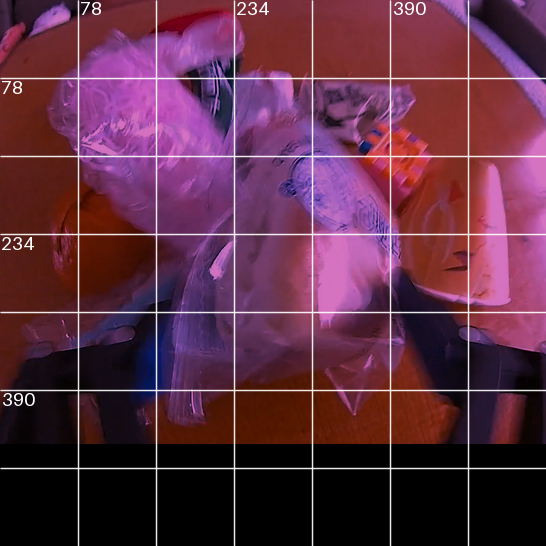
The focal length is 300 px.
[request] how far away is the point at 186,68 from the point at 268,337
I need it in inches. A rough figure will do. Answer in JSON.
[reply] {"result_in": 8}
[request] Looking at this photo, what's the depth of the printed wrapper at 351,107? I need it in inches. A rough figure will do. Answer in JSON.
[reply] {"result_in": 8}
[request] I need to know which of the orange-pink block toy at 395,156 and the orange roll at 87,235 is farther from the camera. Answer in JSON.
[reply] {"result": "orange-pink block toy"}
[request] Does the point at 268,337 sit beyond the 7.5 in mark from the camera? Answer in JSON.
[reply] {"result": false}
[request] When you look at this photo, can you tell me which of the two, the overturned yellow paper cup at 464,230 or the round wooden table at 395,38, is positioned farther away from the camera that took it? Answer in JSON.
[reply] {"result": "round wooden table"}
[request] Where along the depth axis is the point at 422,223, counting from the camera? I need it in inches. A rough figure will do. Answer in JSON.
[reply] {"result_in": 6}
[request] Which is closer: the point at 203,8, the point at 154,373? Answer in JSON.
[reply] {"result": "point at 154,373"}
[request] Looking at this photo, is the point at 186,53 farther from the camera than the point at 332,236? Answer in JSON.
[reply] {"result": true}
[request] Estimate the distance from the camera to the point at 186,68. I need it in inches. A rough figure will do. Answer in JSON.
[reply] {"result_in": 8}
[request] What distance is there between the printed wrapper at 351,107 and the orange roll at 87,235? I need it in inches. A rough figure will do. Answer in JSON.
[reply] {"result_in": 8}
